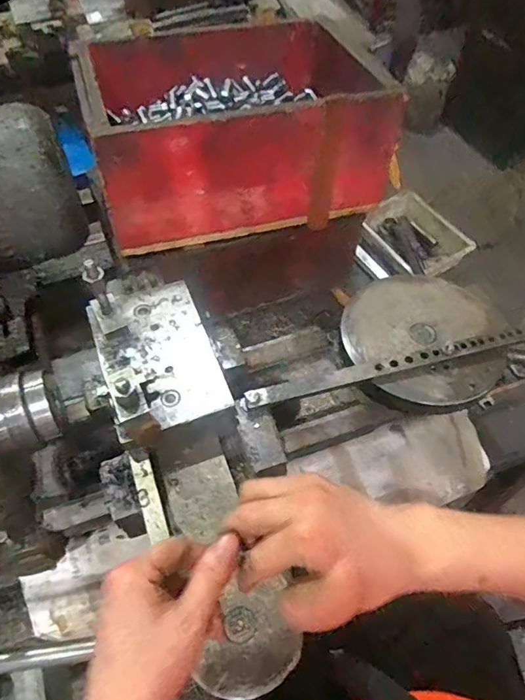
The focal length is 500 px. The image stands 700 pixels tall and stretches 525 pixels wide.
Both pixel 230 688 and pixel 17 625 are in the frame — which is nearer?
pixel 230 688

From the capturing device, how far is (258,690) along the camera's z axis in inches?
14.09

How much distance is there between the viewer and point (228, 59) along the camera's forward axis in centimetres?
71.7

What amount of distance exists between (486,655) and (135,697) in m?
0.469

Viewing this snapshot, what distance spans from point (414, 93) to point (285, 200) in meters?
2.271

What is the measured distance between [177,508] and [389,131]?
489 mm

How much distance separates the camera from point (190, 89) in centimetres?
67.8

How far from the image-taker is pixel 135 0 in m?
1.125

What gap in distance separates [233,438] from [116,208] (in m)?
0.280

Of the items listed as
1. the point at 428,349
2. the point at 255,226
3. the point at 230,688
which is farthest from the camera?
the point at 255,226

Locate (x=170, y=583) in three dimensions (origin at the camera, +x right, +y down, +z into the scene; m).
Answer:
(-0.057, 0.144, 0.297)

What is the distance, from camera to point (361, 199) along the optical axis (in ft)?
2.199

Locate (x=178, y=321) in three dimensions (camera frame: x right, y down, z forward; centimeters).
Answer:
(-9.0, -2.9, 53.5)

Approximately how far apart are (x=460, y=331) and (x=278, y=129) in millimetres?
308

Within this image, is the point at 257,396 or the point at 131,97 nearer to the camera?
the point at 257,396

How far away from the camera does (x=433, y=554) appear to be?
29.0 cm

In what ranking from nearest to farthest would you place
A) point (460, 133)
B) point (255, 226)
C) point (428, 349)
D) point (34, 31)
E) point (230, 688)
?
point (230, 688) → point (428, 349) → point (255, 226) → point (34, 31) → point (460, 133)

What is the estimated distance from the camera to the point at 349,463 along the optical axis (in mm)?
609

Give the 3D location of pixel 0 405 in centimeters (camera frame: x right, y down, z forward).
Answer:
(-22.0, 4.7, 41.1)

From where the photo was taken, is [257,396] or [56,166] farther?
[56,166]

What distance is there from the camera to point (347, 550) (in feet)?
0.882

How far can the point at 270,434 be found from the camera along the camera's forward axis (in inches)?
20.43

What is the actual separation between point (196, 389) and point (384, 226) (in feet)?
1.825
